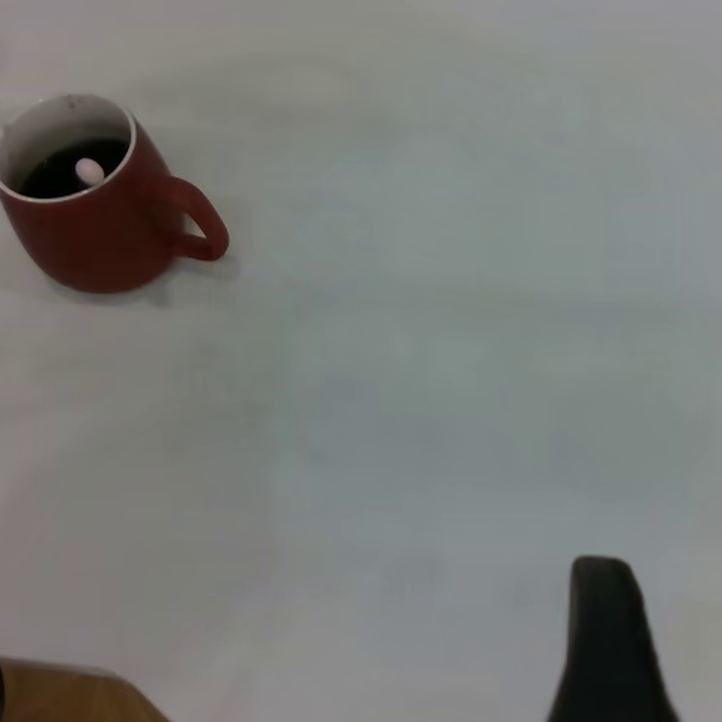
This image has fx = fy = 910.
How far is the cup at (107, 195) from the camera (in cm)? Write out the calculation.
Actual size ≈ 10.2 cm
Edge pixels: (35, 262), (158, 150)
Apparent size = √((158 - 35)² + (262 - 150)²) = 166 px
Distance = focal length × actual size / apparent size = 910 × 10.2 / 166 = 55.9 cm
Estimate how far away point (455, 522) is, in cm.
49.5
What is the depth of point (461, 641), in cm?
46.4
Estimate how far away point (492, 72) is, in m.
0.666
